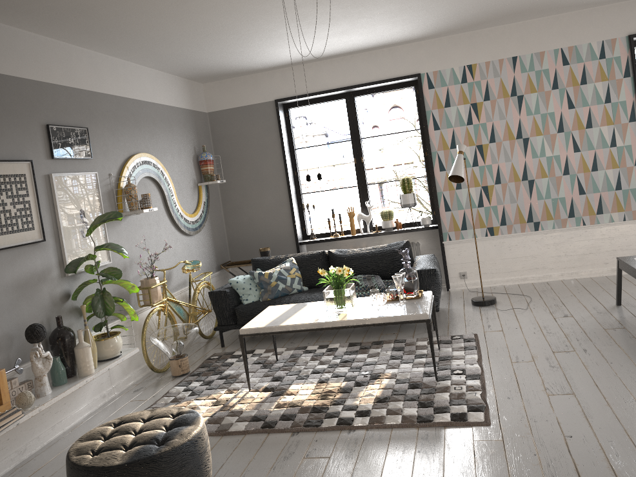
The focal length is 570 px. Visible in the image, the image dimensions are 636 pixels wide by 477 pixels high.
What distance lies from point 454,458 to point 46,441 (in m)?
2.82

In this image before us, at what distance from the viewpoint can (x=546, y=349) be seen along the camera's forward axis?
4.47 metres

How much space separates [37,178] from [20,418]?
1.73 metres

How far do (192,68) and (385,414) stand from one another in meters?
4.42

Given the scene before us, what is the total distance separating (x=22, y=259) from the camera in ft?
13.3

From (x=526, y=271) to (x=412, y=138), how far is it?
31.3 m

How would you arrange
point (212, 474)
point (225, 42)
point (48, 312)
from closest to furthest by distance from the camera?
1. point (212, 474)
2. point (48, 312)
3. point (225, 42)

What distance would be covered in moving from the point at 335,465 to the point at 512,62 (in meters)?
5.05

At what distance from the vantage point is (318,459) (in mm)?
3287

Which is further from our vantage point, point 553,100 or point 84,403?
point 553,100

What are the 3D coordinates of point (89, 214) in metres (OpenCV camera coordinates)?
(-1.91, -0.20, 4.79)

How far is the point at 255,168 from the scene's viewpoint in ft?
24.0

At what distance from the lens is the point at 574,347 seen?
4.42 meters

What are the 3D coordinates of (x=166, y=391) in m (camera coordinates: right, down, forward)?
(-1.26, 1.26, 4.82)

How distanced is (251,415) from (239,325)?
73.7 inches

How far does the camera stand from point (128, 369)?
16.9ft

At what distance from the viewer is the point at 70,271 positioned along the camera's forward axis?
4301 mm

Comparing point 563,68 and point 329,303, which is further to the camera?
point 563,68

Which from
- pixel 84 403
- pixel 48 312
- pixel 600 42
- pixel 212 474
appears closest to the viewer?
pixel 212 474

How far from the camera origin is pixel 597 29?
6.17 metres

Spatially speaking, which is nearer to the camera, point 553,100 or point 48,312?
point 48,312

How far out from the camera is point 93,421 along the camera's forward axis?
438 centimetres

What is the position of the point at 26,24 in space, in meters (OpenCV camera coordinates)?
(-2.16, -1.58, 4.15)
